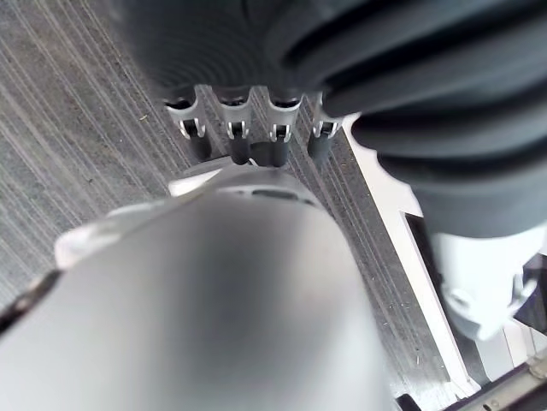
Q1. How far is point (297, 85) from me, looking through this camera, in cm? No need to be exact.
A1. 7 centimetres

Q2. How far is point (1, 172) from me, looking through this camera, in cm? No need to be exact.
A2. 56 centimetres

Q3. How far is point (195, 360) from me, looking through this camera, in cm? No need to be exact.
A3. 7 centimetres

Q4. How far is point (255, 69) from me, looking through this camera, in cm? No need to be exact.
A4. 7 centimetres

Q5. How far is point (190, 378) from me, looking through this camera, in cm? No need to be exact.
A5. 7 centimetres

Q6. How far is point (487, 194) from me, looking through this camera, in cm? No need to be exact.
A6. 8 centimetres

